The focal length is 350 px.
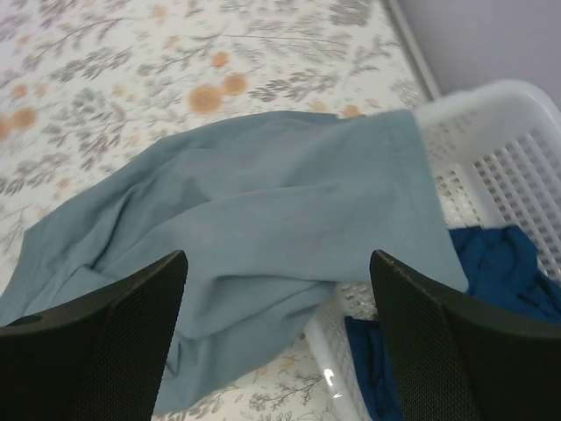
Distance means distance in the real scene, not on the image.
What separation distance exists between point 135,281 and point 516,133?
34.1cm

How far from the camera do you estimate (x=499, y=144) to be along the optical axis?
32.6 cm

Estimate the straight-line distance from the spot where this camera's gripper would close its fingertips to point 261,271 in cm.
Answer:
11.2

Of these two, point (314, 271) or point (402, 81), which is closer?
point (314, 271)

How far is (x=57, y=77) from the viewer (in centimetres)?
42.3

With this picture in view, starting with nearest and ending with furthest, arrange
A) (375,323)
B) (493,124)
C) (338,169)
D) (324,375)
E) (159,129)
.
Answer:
(324,375) → (338,169) → (493,124) → (375,323) → (159,129)

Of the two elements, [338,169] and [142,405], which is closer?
[142,405]

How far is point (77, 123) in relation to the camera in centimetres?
41.2

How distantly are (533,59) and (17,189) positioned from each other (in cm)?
55.5

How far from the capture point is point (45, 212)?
39.5 centimetres

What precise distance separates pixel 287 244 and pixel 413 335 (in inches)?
6.51

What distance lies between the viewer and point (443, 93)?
0.43m

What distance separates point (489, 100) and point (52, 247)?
46.0 centimetres

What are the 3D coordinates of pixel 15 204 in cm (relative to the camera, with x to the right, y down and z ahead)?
(-31.0, -1.1, 39.8)

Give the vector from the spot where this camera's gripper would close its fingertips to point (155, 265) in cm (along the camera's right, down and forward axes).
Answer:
(-4.3, -0.1, -2.6)

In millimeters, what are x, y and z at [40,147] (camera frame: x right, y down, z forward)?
(-288, -80, 408)

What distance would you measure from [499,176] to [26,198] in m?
0.52

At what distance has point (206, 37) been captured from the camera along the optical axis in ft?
1.40

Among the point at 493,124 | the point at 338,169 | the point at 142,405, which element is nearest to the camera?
the point at 142,405

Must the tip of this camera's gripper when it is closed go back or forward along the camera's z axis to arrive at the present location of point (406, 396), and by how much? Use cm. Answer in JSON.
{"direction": "back", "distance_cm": 4.0}

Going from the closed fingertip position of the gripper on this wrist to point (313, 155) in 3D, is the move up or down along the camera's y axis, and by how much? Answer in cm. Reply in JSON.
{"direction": "up", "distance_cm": 6.7}

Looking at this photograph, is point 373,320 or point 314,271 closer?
point 314,271

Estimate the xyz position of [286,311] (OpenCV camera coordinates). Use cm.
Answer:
(0.4, 7.3, 25.7)

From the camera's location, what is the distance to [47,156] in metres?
0.41

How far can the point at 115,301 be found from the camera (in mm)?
90

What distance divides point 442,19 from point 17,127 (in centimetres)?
52.2

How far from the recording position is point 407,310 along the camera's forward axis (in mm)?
108
